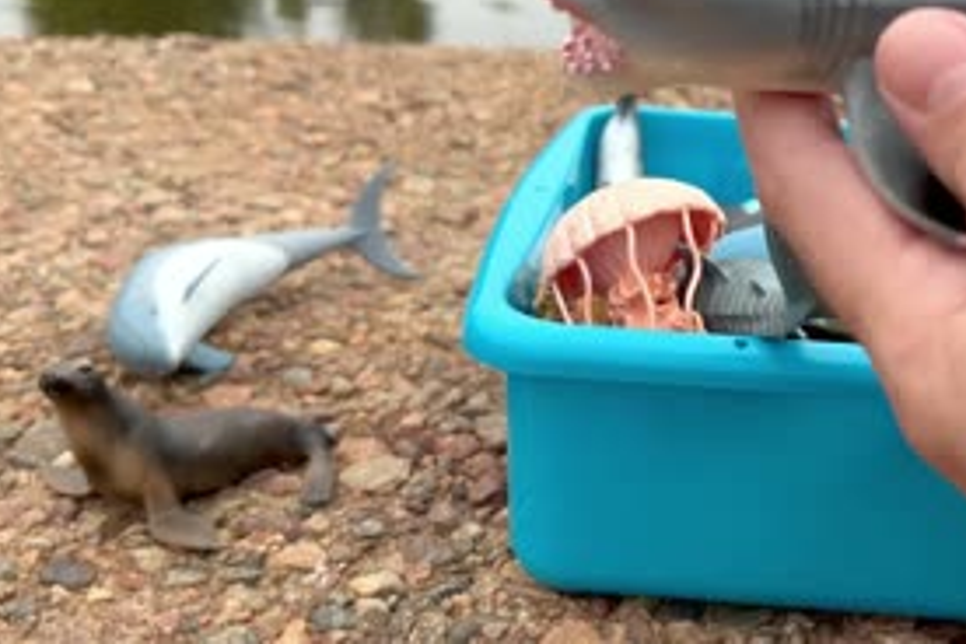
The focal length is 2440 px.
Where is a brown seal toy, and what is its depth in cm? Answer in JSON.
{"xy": [173, 453], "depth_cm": 80.1}
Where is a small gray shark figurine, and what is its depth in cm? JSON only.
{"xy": [225, 281], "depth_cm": 93.8}
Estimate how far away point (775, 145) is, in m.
0.549
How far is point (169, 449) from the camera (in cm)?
80.1
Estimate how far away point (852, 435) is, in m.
0.716
